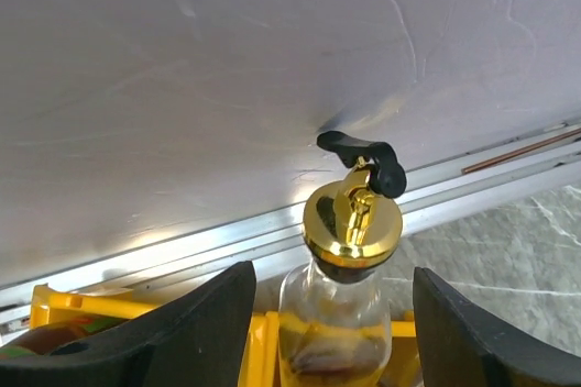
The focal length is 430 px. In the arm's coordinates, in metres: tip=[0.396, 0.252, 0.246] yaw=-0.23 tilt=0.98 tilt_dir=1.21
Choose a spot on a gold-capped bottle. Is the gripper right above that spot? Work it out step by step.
Gold-capped bottle: pixel (350, 218)
Where the gripper would land: (332, 274)
Offset right in the picture: about 0.004 m
Offset up in the picture: about 0.018 m
Picture right, in the arm's axes = (cos(yaw), sin(yaw)) = (cos(-0.23), sin(-0.23)) = (0.974, -0.228)
Picture up, in the arm's axes = (-sin(yaw), cos(yaw)) = (0.228, 0.974)
Move = offset right * picture right + offset up * picture up = 0.004 * (0.974, -0.228) + 0.018 * (0.228, 0.974) = (0.008, 0.017) m
Goal = tip + move = (0.396, 0.252) + (0.008, 0.017) = (0.404, 0.269) m
Length of the move = sqrt(0.008^2 + 0.017^2) = 0.019 m
Lined up (within 0.02 m)? 0.019 < 0.02, so yes
